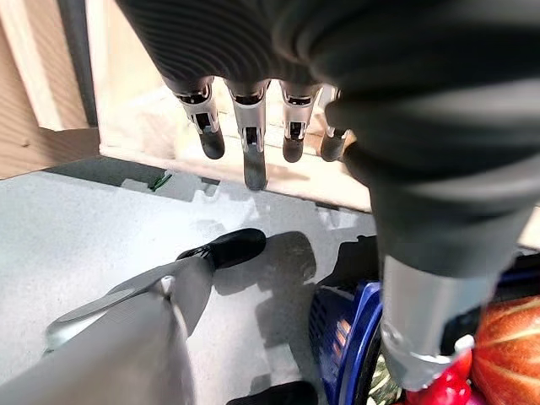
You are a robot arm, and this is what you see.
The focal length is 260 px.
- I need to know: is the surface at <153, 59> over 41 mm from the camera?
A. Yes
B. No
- A
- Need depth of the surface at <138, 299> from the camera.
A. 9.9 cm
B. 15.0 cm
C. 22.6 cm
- C
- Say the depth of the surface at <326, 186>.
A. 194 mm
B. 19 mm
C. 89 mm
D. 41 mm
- A
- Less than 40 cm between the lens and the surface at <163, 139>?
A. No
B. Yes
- B
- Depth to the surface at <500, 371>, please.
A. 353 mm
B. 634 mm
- A
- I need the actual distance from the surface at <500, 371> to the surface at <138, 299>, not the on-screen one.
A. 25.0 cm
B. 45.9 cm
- B
